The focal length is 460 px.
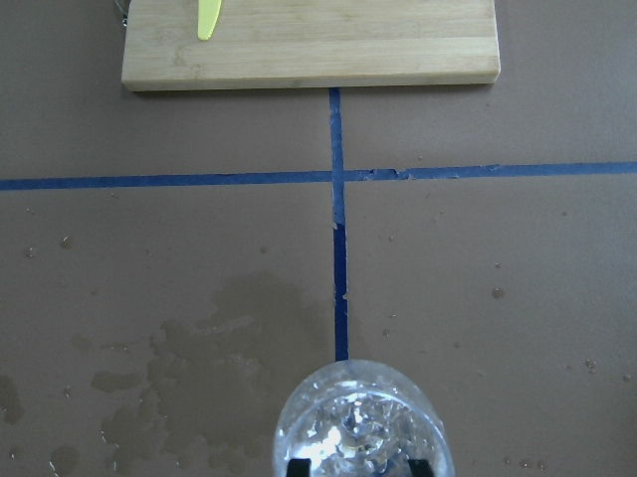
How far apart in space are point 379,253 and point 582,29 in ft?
0.919

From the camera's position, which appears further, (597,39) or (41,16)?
(41,16)

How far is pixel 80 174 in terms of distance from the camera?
1.327ft

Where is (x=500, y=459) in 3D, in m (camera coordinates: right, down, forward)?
(0.134, 0.166, 0.342)

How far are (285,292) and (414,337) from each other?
0.109 metres

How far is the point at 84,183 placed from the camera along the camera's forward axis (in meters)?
0.403

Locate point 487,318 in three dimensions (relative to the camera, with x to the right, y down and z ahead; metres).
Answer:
(0.133, 0.065, 0.364)

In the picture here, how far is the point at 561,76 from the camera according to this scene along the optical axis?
1.335 ft

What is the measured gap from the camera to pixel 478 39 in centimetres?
40.1

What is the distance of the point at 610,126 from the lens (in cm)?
39.5

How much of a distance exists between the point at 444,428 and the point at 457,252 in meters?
0.137

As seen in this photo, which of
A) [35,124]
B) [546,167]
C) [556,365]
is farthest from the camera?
[35,124]

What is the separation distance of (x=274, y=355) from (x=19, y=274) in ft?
0.744

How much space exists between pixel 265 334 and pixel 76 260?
0.173 metres

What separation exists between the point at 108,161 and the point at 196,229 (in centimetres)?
10.3

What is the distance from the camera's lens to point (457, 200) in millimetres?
386

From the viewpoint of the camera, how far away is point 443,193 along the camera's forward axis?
1.272 feet

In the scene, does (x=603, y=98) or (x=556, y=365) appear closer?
(x=556, y=365)

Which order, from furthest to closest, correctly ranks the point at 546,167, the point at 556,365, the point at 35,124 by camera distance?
the point at 35,124
the point at 546,167
the point at 556,365

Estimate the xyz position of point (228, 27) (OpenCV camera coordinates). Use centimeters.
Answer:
(-8.2, -18.8, 41.1)

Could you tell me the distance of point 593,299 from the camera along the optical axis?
36.4 cm

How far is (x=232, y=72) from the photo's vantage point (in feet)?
1.317
